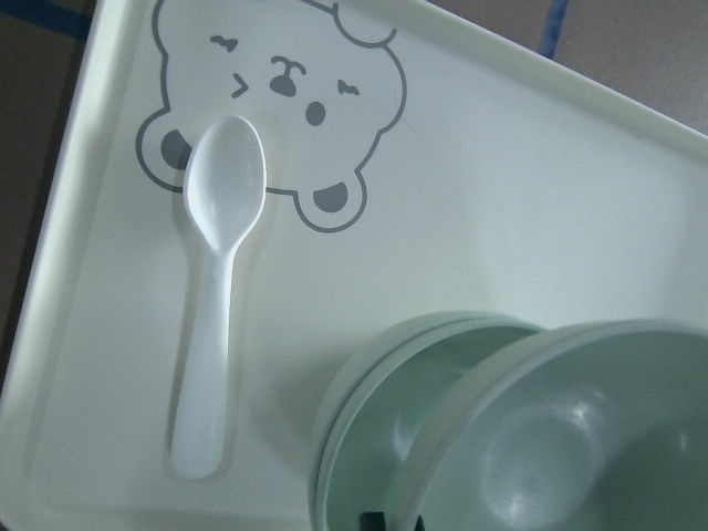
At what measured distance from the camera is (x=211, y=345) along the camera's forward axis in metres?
0.23

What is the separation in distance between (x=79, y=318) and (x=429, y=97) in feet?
0.61

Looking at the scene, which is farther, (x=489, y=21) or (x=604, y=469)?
(x=489, y=21)

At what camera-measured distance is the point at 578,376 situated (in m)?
0.18

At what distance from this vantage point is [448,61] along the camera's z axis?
0.25 m

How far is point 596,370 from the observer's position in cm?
18.2

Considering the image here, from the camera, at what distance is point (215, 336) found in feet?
0.74

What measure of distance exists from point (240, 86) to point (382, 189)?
79mm

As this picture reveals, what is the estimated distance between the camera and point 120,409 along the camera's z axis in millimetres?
224

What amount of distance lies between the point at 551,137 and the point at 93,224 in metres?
0.23

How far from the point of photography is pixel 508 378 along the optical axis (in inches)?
6.20

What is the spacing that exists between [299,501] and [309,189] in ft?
0.51

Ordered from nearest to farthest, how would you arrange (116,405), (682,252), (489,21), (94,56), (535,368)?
(535,368) < (94,56) < (116,405) < (489,21) < (682,252)

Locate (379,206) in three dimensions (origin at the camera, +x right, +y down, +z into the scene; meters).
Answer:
(0.012, -0.030, 0.248)

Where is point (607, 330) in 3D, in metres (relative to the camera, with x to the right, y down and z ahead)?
(0.084, 0.020, 0.171)

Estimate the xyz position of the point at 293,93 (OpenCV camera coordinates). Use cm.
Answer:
(-2.7, -7.8, 22.8)

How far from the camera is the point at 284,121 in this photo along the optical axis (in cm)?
22.9

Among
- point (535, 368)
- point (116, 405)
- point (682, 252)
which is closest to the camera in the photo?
point (535, 368)

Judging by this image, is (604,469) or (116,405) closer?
(604,469)

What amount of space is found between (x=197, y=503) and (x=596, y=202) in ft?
0.85

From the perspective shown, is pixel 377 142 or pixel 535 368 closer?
pixel 535 368

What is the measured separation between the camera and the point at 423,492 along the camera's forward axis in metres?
0.14

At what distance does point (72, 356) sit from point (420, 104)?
0.19m
